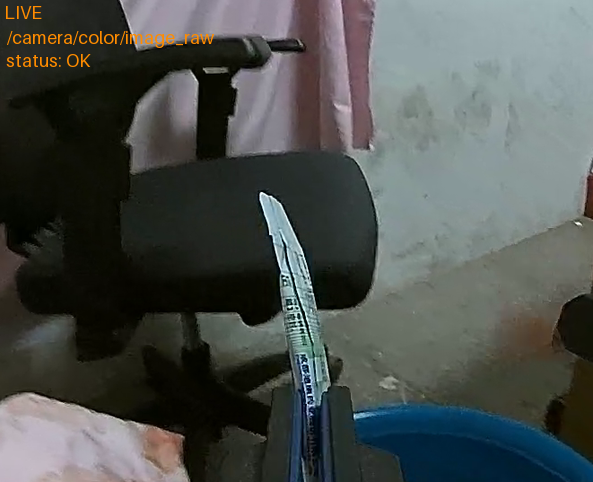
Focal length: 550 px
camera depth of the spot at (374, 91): 130.1 cm.
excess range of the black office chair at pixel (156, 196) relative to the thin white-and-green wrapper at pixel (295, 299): 61.9 cm.
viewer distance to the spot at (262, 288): 52.1 cm.
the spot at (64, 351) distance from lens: 105.0 cm.
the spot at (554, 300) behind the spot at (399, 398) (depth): 33.6 cm.
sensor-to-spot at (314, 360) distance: 11.8 cm.
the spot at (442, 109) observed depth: 143.2 cm.
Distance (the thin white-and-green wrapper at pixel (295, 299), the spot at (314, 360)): 1.4 cm.
